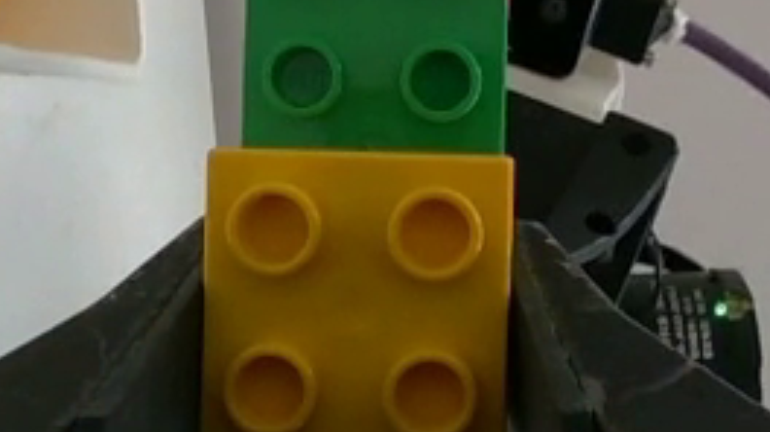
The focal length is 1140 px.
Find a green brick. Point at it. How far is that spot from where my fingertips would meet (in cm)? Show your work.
Where the fingertips would meet: at (387, 240), depth: about 14.9 cm
Green brick: at (377, 18), depth: about 13.6 cm
Ahead = object depth - fingertip depth = 13.6 - 14.9 = -1.3 cm
Right of the fingertips: about -0.1 cm
Down from the fingertips: about -2.8 cm
Distance = sqrt(ahead^2 + right^2 + down^2) = sqrt((-1.3)^2 + (-0.1)^2 + (-2.8)^2) = 3.1 cm
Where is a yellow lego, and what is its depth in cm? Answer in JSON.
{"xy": [357, 267], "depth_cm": 12.3}
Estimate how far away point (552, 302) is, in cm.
11.1
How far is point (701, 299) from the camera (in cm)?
35.5
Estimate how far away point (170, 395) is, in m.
0.100
